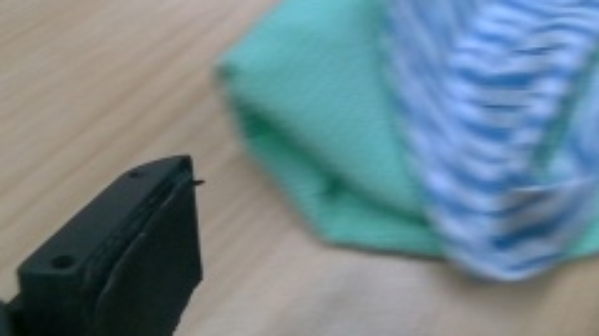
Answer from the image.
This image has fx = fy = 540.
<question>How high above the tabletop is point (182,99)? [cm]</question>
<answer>It's 0.0 cm up.</answer>
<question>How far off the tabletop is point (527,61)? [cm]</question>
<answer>It's 1.8 cm up.</answer>
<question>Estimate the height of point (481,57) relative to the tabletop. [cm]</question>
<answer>It's 1.7 cm up.</answer>
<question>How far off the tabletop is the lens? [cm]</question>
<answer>It's 14.3 cm up.</answer>
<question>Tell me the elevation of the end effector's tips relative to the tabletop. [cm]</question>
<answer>The tips are 4.3 cm up.</answer>
